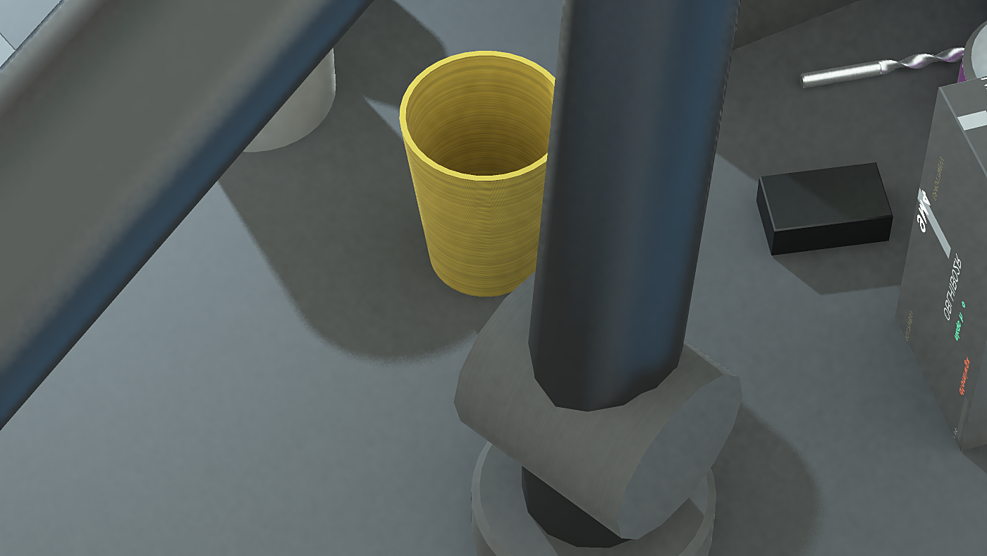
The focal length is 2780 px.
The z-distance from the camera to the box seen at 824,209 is 1.41 m.
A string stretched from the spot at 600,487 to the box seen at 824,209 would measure 0.28 m.
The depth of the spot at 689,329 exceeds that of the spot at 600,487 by 0.20 m.
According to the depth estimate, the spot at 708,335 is 1.39 m from the camera.
